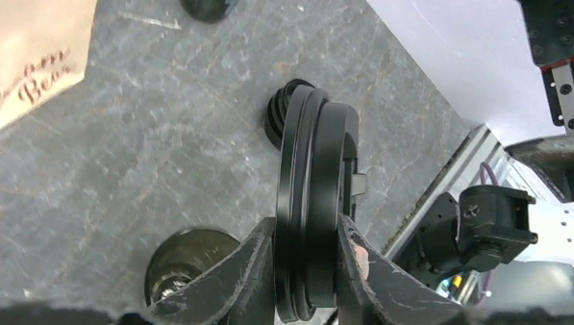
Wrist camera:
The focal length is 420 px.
(1) Assess if the surface at (246, 309) is at a larger distance from the camera than the surface at (236, 123). Write 1 for yes and 0 for no.
Solution: 0
(2) The surface at (450, 50) is less than 100 centimetres from camera, true? Write 1 for yes and 0 for no.
Solution: 1
(3) I want to know how far the surface at (218, 216) is from the surface at (450, 50).
Solution: 50.6 centimetres
(4) What is the depth value of the surface at (218, 216)?
Solution: 43.9 centimetres
(5) Distance, the surface at (253, 112) to the surface at (296, 4)?
Solution: 21.7 centimetres
